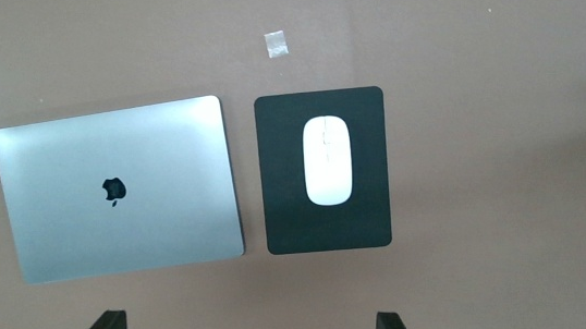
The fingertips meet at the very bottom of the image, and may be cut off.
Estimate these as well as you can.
Input: Please report the distance between the fingertips and the small pale square located at column 277, row 44. Answer in centimetres.
Output: Around 41.9 cm to the small pale square located at column 277, row 44.
